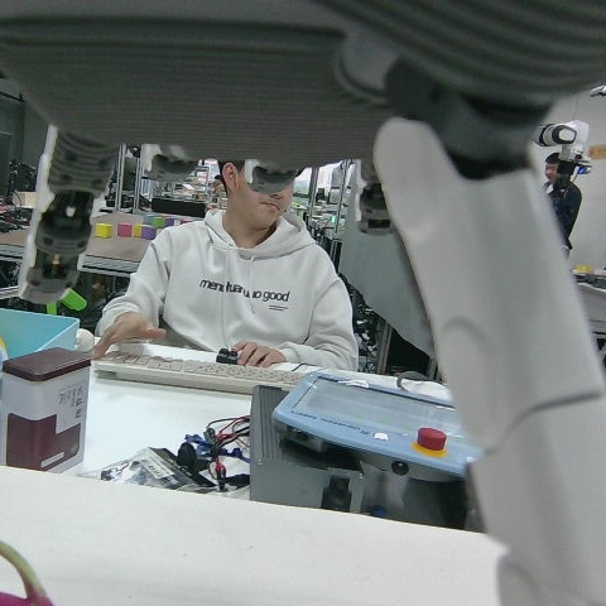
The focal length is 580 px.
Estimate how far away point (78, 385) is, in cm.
66.5
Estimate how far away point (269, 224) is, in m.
1.370
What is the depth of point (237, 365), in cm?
112.2
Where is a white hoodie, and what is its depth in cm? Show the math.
Position in the image: (275, 293)
Opposite edges: (139, 267), (349, 297)
Size in pixels = sqrt((349 - 139)**2 + (297 - 267)**2) = 212 px
Real size ~ 53.0 cm
Depth = focal length * real size / size in pixels = 580 * 53.0 / 212 = 145.0 cm
